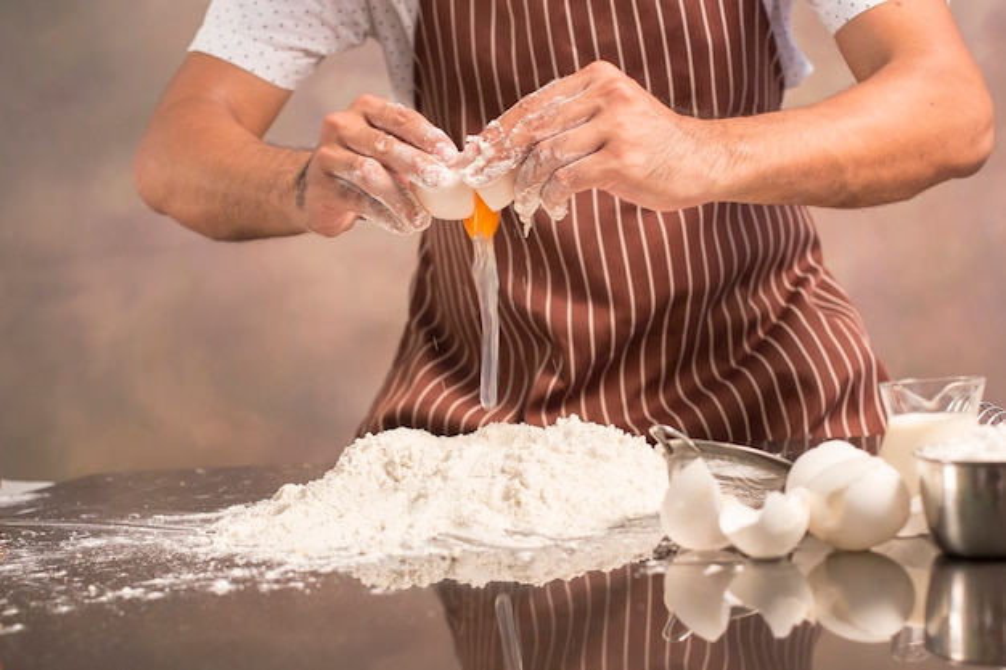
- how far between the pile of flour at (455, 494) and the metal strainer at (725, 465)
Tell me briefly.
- 0.17 m or so.
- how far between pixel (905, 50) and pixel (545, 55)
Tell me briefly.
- 0.28 m or so.
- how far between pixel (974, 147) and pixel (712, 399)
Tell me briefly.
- 0.28 m or so.
